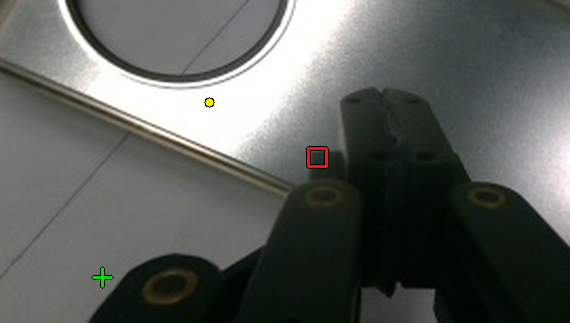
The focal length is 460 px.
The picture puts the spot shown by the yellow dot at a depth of 12 cm.
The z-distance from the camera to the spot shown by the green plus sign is 11 cm.
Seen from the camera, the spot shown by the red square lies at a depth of 10 cm.
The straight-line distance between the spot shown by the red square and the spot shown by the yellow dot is 3 cm.
